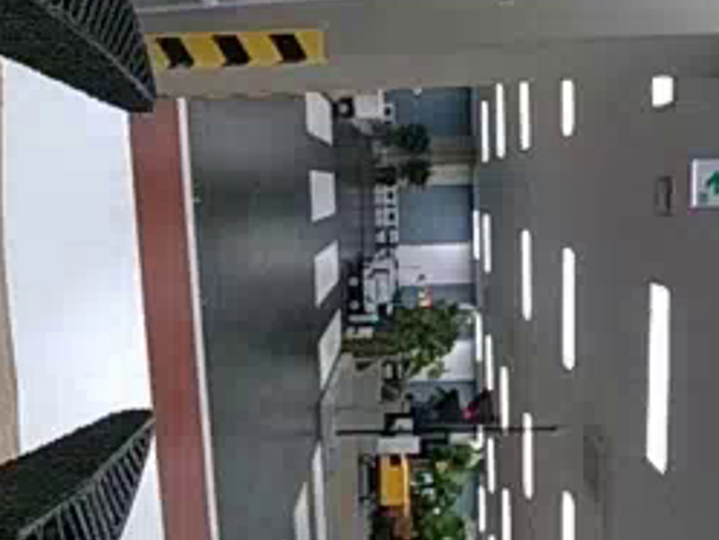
### From where this photo was taken, how far away is the spot at pixel column 295, row 145?
19.9 feet

### I wonder if the spot at pixel column 584, row 278 is further away from the camera than the spot at pixel column 215, row 437.
yes

### In this picture, how far from the camera is the spot at pixel column 177, row 56?
6.9 feet

### What depth would a depth sensor at the camera report for the spot at pixel column 625, row 359?
15.7 feet

### If I'm looking through this camera, how far away is the spot at pixel column 287, row 402?
17.4 feet

### Work out how far the spot at pixel column 180, row 353 is from the camera's viewpoint.
10.1 feet

### In the actual world, the spot at pixel column 180, row 353 is how far from the spot at pixel column 295, row 145?
11.2 feet

### Taking depth into account, what's the distance between the spot at pixel column 584, row 278 and the spot at pixel column 287, row 402?
9.9 feet

